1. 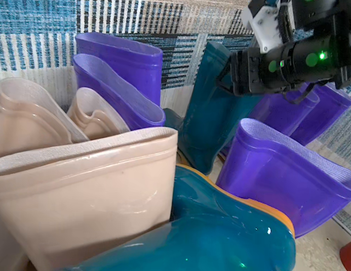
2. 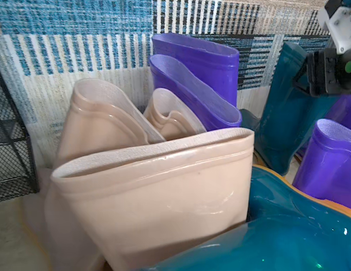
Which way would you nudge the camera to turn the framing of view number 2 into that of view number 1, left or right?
Right

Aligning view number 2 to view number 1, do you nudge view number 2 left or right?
Left

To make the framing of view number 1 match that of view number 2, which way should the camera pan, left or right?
Left

